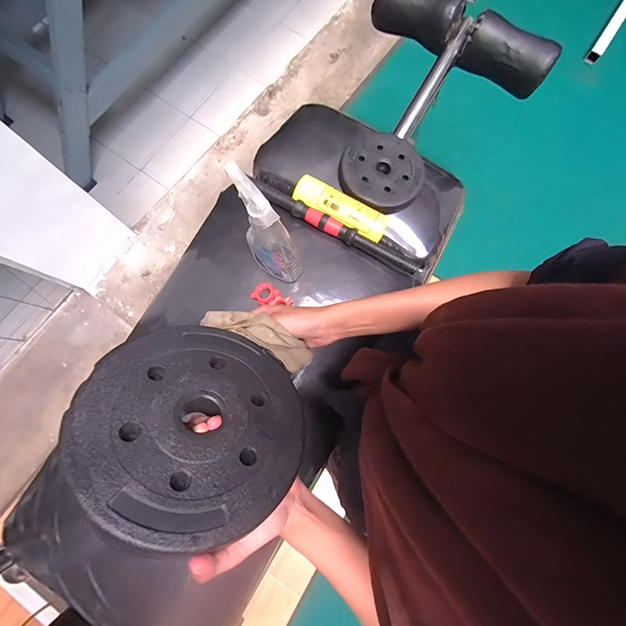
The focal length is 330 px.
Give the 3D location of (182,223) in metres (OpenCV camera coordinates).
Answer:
(-0.515, -0.354, 1.298)

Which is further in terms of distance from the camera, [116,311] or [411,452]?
[116,311]

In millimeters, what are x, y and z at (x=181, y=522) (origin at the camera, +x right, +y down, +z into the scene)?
(-83, 131, 206)

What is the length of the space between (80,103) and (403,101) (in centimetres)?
136.4

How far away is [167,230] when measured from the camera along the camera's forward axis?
1.286 m

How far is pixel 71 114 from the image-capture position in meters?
1.407

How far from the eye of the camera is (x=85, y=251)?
113.7 centimetres

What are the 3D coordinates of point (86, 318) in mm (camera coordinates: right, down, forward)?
(-864, 19, 1257)

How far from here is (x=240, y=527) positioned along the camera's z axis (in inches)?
8.59

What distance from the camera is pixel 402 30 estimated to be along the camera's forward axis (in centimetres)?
94.7

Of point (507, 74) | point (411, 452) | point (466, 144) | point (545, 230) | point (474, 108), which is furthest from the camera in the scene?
point (545, 230)

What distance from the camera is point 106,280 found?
1.229 m

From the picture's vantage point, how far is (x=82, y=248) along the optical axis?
111.9 centimetres

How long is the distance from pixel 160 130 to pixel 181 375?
1919mm

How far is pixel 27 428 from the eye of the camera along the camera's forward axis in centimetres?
117.4

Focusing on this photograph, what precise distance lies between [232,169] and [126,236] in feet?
3.337

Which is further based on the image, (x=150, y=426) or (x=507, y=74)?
(x=507, y=74)

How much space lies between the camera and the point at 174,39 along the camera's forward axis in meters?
1.746

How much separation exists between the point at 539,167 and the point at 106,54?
211.9 centimetres

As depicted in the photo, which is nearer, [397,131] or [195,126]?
[397,131]

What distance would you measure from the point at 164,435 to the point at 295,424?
0.104 metres

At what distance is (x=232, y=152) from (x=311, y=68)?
488 millimetres

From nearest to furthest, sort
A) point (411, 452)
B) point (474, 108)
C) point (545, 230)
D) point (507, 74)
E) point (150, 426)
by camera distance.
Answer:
1. point (411, 452)
2. point (150, 426)
3. point (507, 74)
4. point (474, 108)
5. point (545, 230)
